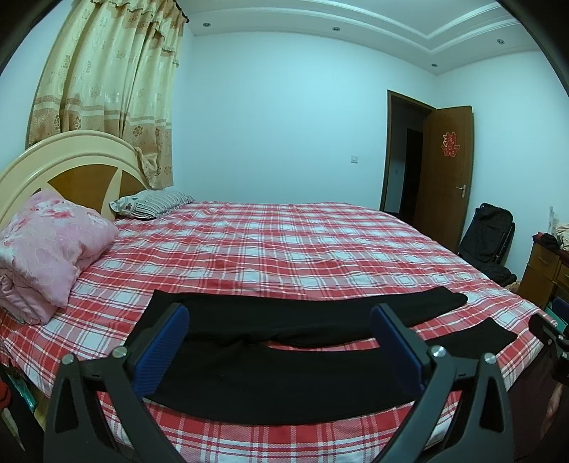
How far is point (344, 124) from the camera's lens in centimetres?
221.1

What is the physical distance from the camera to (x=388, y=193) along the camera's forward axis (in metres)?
3.993

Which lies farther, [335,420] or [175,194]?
[175,194]

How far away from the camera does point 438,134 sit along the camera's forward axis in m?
2.088

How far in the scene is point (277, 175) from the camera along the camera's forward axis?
2379 millimetres

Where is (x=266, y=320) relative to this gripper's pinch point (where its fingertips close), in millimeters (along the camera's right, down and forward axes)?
(-23, 121, 291)

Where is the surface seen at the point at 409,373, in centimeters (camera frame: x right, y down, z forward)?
(5.4, 5.3, 6.5)

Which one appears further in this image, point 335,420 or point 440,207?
point 440,207

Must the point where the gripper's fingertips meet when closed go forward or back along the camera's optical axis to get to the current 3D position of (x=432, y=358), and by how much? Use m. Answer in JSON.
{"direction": "back", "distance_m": 0.071}

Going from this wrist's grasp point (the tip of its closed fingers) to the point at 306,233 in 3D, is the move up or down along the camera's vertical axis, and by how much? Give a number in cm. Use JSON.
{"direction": "up", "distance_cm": 7.6}

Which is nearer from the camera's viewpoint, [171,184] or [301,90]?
[171,184]

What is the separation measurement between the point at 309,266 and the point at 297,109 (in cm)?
213.5

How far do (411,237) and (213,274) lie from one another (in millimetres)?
1010

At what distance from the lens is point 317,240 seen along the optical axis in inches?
36.16

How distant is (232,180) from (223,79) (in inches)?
49.10

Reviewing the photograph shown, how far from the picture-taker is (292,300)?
0.506m

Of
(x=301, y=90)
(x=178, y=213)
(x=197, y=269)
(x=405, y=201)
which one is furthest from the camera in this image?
(x=405, y=201)

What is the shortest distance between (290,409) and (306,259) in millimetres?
536

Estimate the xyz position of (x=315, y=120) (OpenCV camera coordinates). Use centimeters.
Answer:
(43.5, -139.9, 218.7)

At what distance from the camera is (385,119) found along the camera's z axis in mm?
2181

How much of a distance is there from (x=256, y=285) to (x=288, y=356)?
249mm

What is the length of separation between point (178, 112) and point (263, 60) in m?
1.165

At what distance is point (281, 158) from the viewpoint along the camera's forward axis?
7.601 ft

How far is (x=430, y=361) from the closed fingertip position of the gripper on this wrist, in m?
0.093

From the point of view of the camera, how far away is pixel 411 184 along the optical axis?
3.794 m

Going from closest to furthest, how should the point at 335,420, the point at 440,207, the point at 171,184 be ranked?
the point at 335,420, the point at 171,184, the point at 440,207

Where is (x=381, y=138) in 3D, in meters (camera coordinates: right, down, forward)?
(1.288, -1.308, 2.272)
